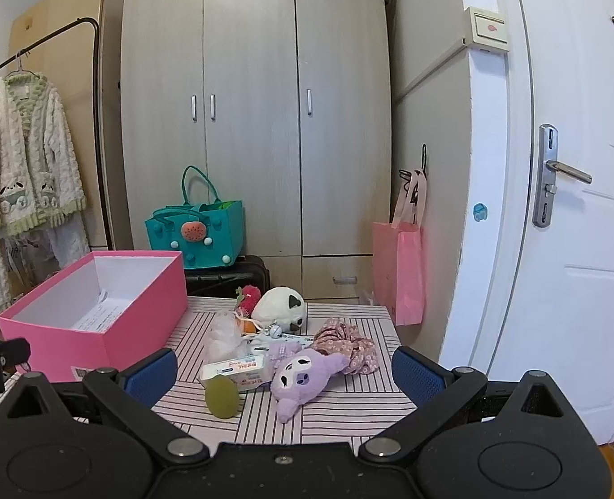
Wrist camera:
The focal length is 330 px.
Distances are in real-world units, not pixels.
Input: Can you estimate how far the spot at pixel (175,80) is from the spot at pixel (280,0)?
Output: 515 mm
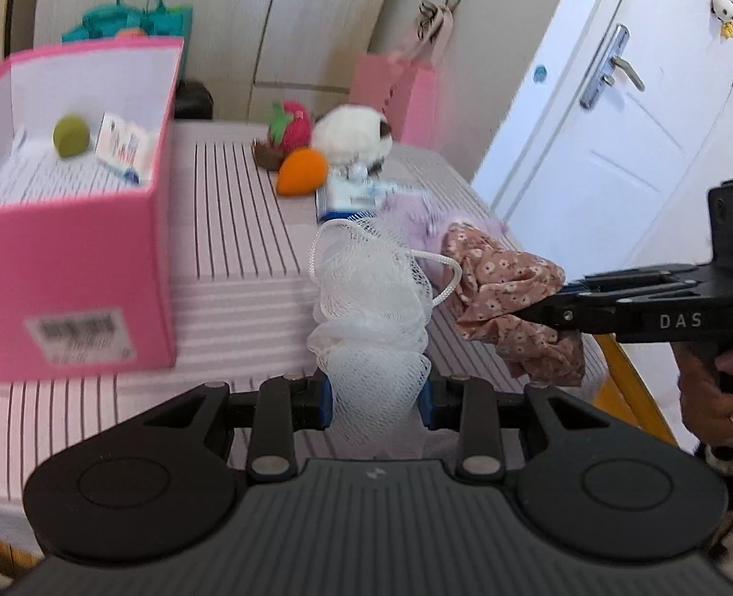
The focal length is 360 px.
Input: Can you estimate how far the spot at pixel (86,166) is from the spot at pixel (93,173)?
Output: 17 mm
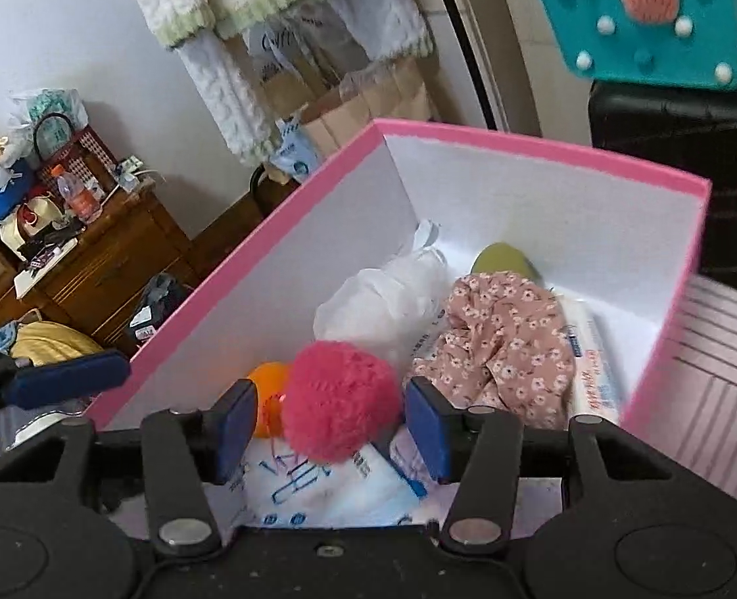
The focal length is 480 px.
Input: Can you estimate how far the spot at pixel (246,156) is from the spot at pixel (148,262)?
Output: 397 mm
